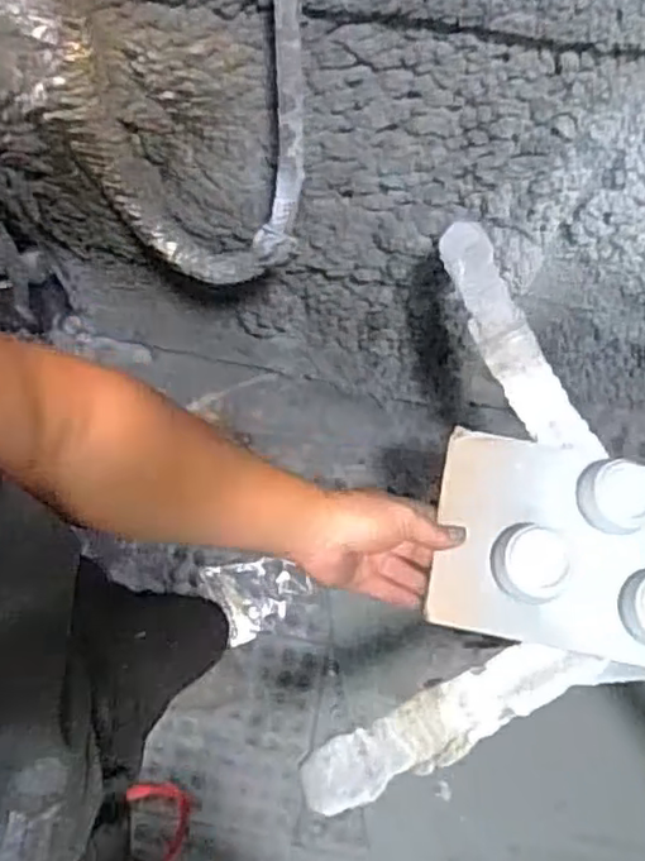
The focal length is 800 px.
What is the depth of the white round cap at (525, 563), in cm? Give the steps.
Edges: (490, 563), (570, 563)
Physical size ~ 6.5 cm
Size in the image = 570 - 490 = 80 px
Depth = focal length * physical size / size in the image = 800 * 6.5 / 80 = 65.0 cm
